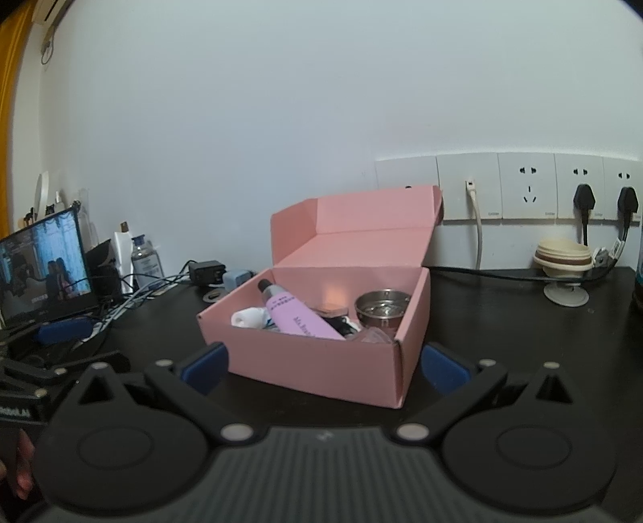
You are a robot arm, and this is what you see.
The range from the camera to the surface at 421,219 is 35.7 centimeters.
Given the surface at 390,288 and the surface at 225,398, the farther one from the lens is the surface at 390,288.
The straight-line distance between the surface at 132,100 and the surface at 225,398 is 74.5 centimeters.
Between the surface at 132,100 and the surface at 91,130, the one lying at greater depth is the surface at 91,130.
